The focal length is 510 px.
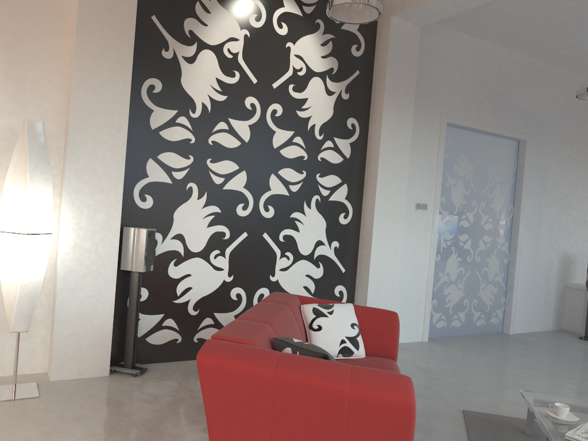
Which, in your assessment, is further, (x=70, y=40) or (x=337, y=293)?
(x=337, y=293)

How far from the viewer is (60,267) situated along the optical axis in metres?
3.58

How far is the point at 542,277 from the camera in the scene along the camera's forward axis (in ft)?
22.2

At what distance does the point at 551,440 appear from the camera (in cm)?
255

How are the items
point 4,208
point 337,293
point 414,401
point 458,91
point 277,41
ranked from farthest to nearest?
point 458,91 > point 337,293 > point 277,41 > point 4,208 > point 414,401

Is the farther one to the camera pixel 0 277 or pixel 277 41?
pixel 277 41

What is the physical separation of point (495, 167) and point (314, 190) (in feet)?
9.03

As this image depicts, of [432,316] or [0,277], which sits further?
[432,316]

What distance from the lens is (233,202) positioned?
14.6 ft

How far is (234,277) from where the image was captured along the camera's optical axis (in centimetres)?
449

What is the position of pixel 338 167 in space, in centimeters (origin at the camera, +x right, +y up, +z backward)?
(44, 52, -500)

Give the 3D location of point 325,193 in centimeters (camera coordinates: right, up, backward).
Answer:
(31, 26, -494)

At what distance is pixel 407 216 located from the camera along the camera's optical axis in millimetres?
5494

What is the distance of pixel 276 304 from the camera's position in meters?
3.26

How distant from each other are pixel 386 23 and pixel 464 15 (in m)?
0.92

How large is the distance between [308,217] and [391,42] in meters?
1.91

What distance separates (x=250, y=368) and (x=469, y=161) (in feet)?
15.6

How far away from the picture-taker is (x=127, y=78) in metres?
3.74

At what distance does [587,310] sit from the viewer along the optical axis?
6.49m

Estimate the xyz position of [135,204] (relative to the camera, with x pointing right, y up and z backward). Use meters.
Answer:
(-1.25, 0.12, -4.02)

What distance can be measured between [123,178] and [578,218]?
6239mm

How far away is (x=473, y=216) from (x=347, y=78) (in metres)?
2.42

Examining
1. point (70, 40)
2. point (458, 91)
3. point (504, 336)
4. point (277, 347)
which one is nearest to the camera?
point (277, 347)
